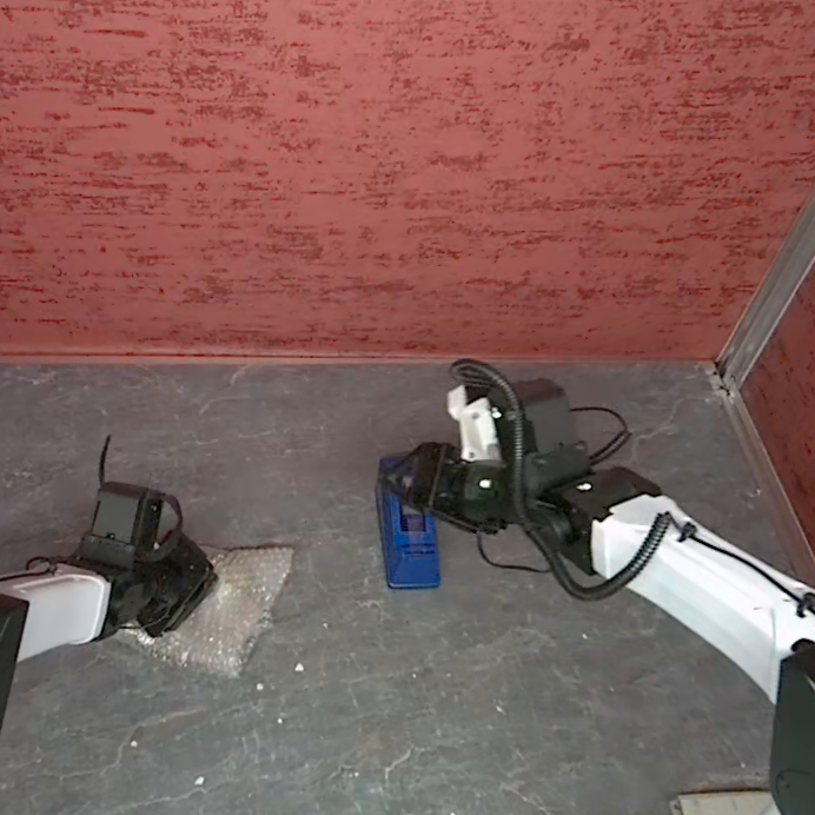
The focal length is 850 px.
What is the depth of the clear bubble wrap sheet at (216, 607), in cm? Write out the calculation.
Endpoints: (191, 670), (242, 544)
True span ≈ 15.4 cm
Span in pixels = √((242 - 191)² + (670 - 544)²) = 136 px
Depth = focal length × true span / span in pixels = 850 × 15.4 / 136 = 96.2 cm
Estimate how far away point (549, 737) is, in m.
0.894
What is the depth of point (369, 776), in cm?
86.8
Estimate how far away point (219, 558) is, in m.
1.000
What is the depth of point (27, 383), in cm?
121.2
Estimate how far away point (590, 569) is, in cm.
65.6
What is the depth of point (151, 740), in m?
0.886
